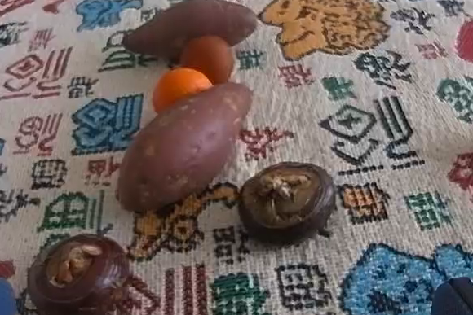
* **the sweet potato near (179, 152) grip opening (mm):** 39
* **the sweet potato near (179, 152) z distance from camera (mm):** 218
